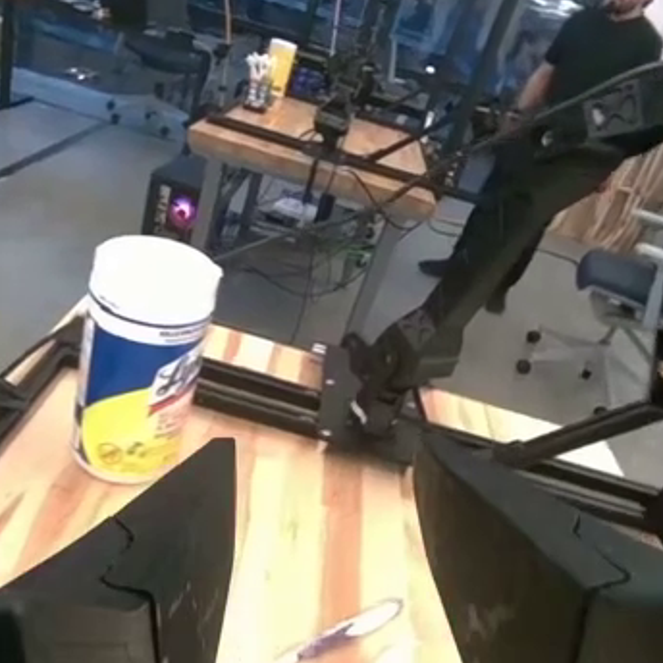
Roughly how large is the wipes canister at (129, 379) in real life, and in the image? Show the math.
Real span ≈ 22.7 cm
Edges: (106, 478), (164, 238)
Span in pixels = √((164 − 106)² + (478 − 238)²) = 247 px
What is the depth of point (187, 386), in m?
0.557
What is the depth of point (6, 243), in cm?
272.4
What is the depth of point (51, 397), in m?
0.664
